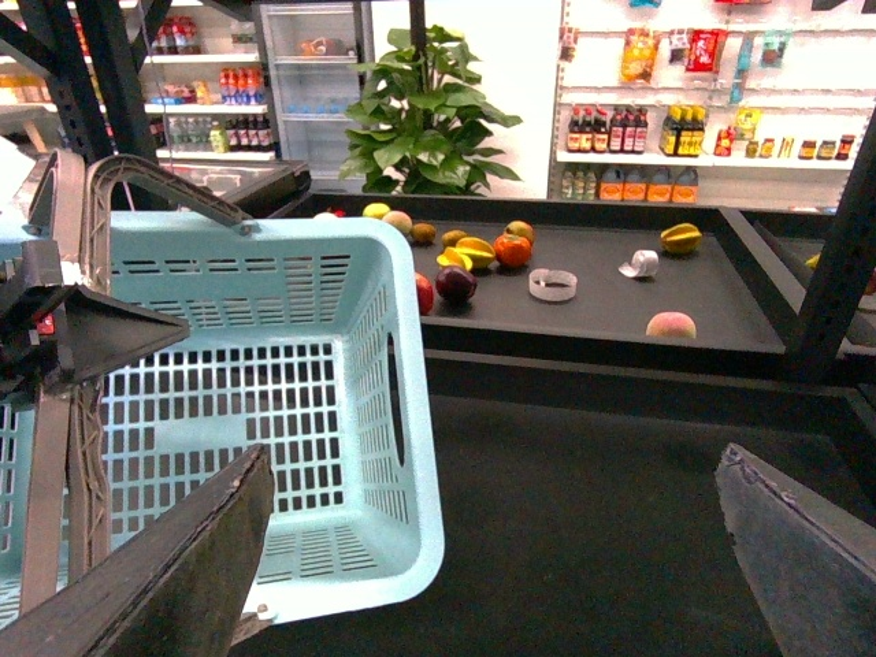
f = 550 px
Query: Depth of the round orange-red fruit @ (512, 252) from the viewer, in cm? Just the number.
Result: 125.8
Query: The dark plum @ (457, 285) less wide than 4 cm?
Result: No.
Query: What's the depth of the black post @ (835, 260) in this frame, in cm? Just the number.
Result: 68.4
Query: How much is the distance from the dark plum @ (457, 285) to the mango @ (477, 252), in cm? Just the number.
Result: 17.6
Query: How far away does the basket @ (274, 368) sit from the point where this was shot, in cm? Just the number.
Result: 57.9
